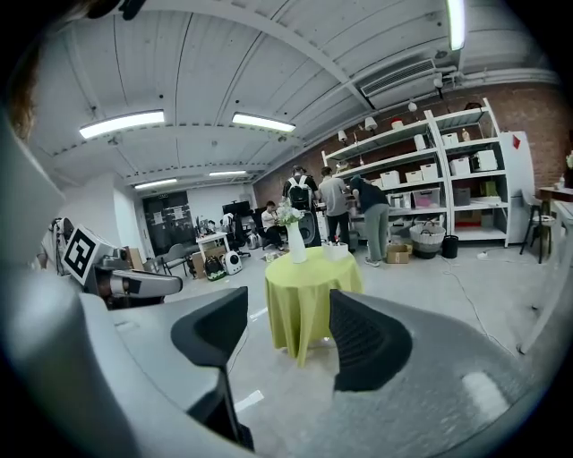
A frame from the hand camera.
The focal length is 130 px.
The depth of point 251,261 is 110.2 inches.
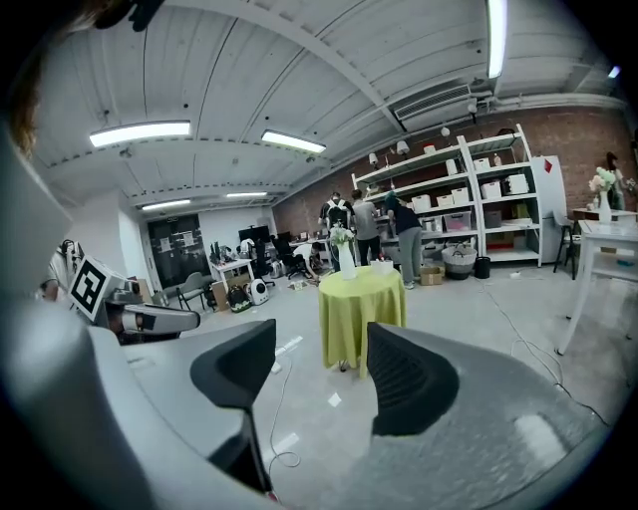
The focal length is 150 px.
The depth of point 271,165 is 128.6 inches.
